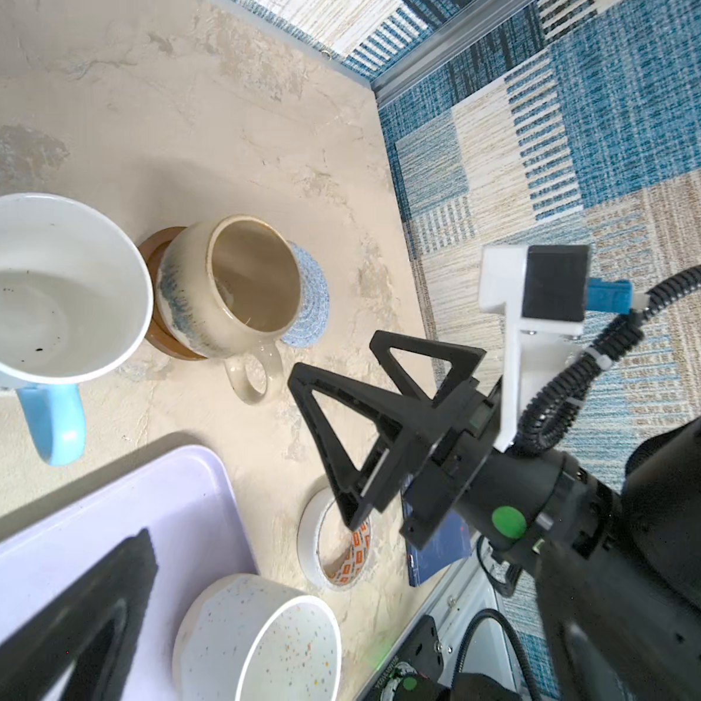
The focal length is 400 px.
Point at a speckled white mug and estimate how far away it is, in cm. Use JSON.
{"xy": [226, 655], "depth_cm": 24.1}
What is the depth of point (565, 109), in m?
0.53
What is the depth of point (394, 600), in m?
0.48
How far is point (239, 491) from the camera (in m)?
0.35
